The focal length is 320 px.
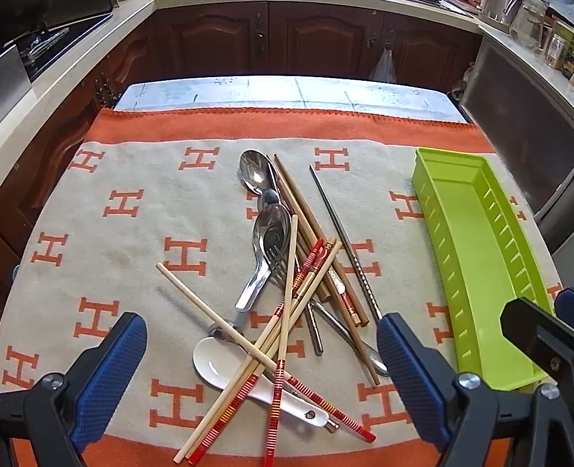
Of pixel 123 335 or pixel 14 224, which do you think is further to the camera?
pixel 14 224

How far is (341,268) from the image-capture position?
1.002 ft

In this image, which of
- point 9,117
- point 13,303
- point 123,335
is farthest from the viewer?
point 9,117

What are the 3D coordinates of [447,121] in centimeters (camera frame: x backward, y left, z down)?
(-48.5, -28.5, -19.2)

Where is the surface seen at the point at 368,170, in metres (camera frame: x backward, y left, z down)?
(-0.395, -0.106, -0.081)

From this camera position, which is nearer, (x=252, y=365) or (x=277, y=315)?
(x=252, y=365)

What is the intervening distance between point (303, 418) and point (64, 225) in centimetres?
33.1

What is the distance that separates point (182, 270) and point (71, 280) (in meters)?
0.126

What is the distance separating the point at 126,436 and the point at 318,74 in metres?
1.055

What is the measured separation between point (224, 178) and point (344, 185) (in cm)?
14.4

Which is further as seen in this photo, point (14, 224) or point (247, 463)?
point (14, 224)

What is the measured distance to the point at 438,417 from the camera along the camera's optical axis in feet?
0.222

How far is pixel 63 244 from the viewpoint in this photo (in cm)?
29.9

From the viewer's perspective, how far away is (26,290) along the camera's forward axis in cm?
25.8

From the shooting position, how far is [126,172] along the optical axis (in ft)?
1.219

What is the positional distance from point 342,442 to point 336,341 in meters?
0.090

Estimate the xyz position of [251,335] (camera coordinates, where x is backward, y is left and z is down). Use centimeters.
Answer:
(-26.3, 3.0, 8.8)

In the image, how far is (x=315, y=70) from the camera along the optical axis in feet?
3.108

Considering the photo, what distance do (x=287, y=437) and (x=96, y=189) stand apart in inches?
13.93

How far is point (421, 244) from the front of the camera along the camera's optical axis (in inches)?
13.13

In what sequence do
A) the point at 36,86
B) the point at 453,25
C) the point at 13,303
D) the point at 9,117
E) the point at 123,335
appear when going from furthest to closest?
1. the point at 453,25
2. the point at 36,86
3. the point at 9,117
4. the point at 13,303
5. the point at 123,335

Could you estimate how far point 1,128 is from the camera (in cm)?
29.5

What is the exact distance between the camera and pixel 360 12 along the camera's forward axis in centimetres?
78.0
